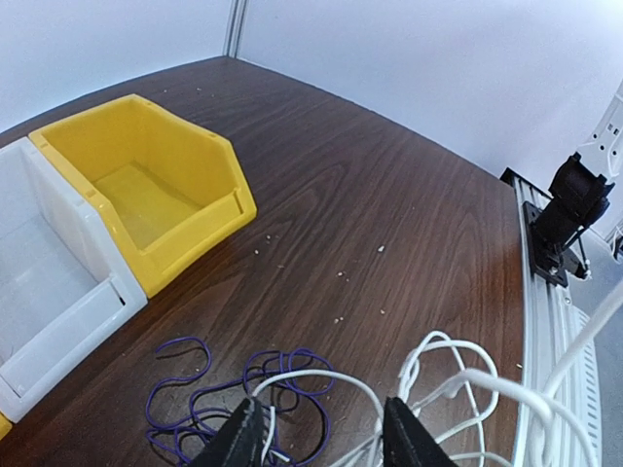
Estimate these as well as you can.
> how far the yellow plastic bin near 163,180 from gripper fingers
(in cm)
28.9 cm
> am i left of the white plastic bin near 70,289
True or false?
false
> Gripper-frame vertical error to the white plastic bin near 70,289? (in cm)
2.7 cm down
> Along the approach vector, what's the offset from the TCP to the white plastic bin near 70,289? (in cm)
10.2 cm
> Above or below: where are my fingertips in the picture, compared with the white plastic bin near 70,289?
below
